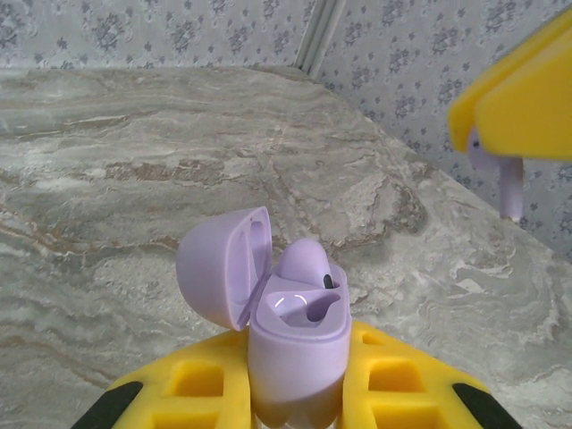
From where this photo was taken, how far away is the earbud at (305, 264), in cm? 7 centimetres or so.
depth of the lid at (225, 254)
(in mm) The depth is 61 millimetres.
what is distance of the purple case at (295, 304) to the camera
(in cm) The purple case at (295, 304) sits about 7 centimetres away.
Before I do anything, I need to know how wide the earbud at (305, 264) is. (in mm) Close to 10 millimetres.
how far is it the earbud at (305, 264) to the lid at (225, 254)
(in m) That's roughly 0.02 metres.
